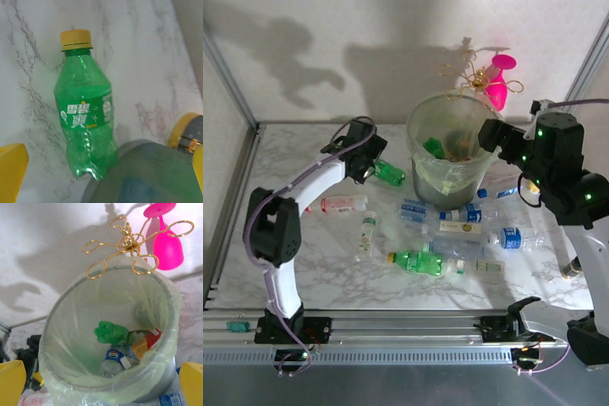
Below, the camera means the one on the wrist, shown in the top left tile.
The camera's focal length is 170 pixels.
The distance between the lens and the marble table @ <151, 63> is 0.278 m.
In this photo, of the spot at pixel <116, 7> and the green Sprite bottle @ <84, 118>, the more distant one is the spot at pixel <116, 7>.
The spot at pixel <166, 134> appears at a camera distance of 0.347 m.
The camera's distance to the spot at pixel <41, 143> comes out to 0.198 m.
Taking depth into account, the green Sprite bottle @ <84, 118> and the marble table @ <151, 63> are 0.176 m apart.
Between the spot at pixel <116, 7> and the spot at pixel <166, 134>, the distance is 0.263 m.
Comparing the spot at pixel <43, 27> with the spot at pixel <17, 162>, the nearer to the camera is the spot at pixel <17, 162>.
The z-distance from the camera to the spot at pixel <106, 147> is 0.186 m.
